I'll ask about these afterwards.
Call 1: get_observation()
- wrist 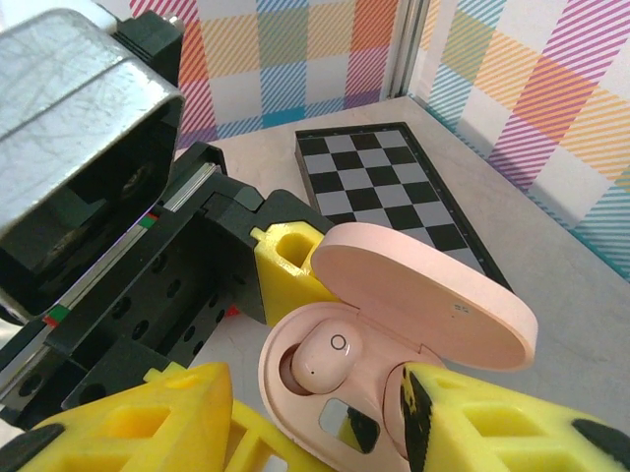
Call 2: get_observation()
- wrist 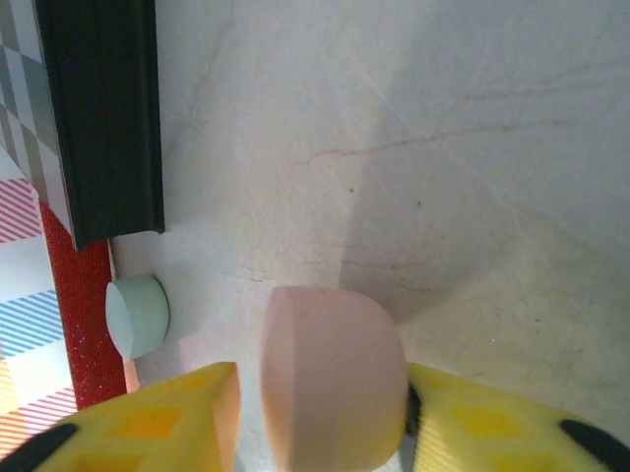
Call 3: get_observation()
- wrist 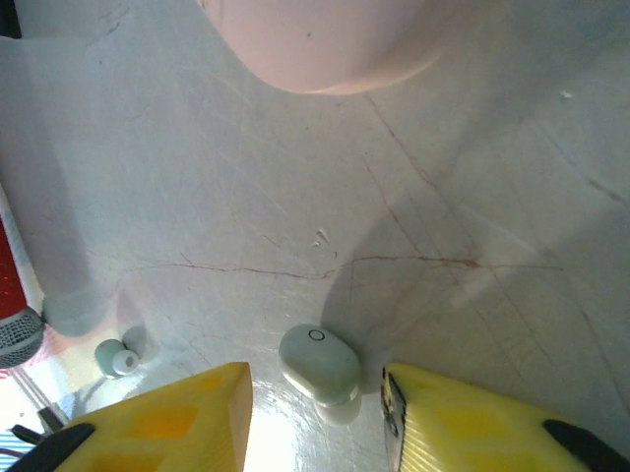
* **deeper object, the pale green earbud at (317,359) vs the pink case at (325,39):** the pale green earbud
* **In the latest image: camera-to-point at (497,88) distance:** 6.0cm
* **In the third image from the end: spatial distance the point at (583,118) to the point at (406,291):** 54.9cm
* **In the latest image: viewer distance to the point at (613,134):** 5.3cm
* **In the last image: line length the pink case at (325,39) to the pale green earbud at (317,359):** 7.0cm
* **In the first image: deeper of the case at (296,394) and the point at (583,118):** the point at (583,118)
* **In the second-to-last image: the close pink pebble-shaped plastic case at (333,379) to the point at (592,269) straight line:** 5.1cm
